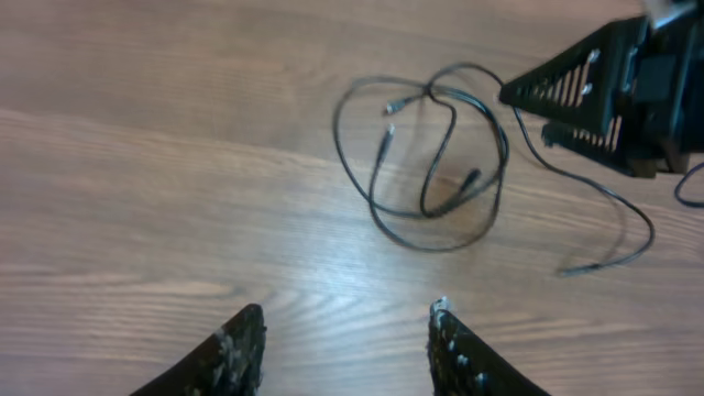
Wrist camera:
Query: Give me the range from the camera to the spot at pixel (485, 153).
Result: 18.8 in
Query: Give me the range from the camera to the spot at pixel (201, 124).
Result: 16.7 in
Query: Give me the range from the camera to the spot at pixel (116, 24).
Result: 17.4 in
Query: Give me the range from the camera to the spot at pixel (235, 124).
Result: 17.0 in
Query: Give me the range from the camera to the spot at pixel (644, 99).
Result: 7.9 in
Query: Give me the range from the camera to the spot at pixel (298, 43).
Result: 18.8 in
